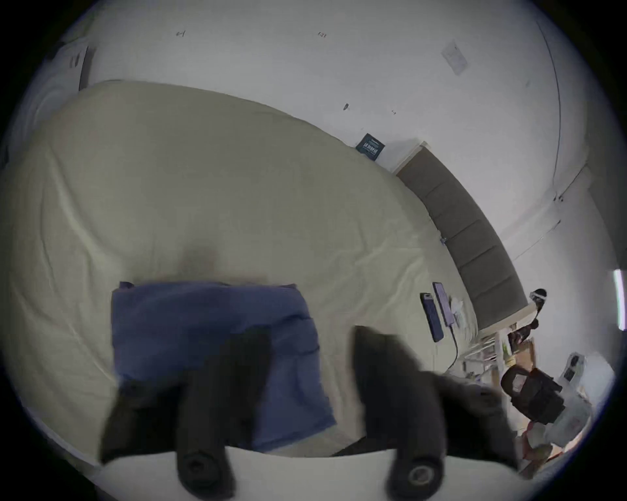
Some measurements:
The spot at pixel (447, 281) and the spot at pixel (221, 121) differ in depth, and the closer of them is the spot at pixel (221, 121).
The spot at pixel (457, 153) is farther from the camera than the spot at pixel (388, 126) by 19 centimetres.
In this photo, of the spot at pixel (168, 221) and the spot at pixel (376, 159), the more distant one is the spot at pixel (376, 159).
The spot at pixel (212, 254) appears at a camera distance of 21 centimetres.
